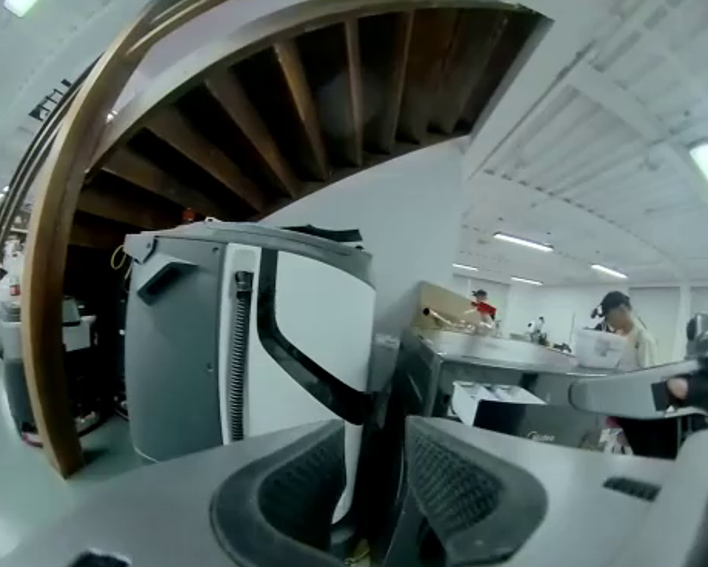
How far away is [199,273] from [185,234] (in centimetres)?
10.2

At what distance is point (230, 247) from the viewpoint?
474 mm

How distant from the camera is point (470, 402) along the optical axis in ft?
1.04

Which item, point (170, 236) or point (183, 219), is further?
point (183, 219)

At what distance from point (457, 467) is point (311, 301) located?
46.1 centimetres

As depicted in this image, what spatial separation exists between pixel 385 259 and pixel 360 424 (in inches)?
56.29

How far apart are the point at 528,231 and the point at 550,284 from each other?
82.96 inches

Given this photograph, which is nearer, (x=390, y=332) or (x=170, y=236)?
(x=170, y=236)

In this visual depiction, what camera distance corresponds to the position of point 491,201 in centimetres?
307.9

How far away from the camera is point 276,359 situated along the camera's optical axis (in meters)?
0.47

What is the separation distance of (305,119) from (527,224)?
401.6 cm

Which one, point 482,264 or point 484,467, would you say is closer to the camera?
point 484,467

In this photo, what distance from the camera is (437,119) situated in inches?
62.96

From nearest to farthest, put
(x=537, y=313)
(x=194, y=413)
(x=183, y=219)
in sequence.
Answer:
(x=194, y=413), (x=183, y=219), (x=537, y=313)

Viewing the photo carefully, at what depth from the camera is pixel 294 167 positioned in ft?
5.19

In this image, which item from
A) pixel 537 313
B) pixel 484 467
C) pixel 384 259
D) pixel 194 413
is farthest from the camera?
pixel 537 313

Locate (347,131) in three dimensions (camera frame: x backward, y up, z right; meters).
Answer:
(-1.341, 0.947, -0.057)

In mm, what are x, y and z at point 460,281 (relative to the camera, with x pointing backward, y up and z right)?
(-5082, 92, 2489)

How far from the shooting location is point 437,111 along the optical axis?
1.51m

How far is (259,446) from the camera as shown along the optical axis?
3.03 inches

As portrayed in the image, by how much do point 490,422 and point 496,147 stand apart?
2266 mm

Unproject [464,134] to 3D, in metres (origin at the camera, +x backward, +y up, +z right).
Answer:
(-1.791, 1.364, 0.947)

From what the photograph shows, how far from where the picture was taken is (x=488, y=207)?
328.2cm
